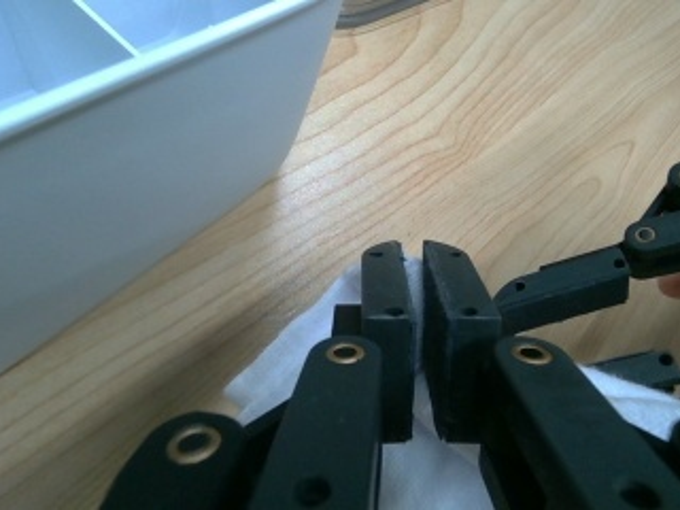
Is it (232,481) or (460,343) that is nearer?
(232,481)

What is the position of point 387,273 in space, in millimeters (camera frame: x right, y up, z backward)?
(11, -4, -102)

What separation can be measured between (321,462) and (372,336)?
0.105 feet

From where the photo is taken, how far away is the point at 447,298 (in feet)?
0.282

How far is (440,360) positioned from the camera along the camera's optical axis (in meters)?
0.084

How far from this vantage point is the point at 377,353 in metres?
0.073

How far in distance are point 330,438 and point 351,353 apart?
0.82 inches

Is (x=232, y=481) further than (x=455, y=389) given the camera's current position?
No

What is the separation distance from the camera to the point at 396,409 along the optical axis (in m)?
0.083

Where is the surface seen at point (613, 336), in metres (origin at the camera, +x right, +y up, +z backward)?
(0.148, -0.044, -0.240)

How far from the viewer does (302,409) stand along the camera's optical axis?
0.201ft

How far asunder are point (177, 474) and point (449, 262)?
7.4 cm

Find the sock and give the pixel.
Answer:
(298, 351)

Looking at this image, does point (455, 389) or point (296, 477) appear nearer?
point (296, 477)

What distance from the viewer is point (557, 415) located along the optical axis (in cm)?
5.7

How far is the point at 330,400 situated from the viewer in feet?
0.206

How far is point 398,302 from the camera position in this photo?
0.282 ft

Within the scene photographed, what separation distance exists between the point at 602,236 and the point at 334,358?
246 millimetres
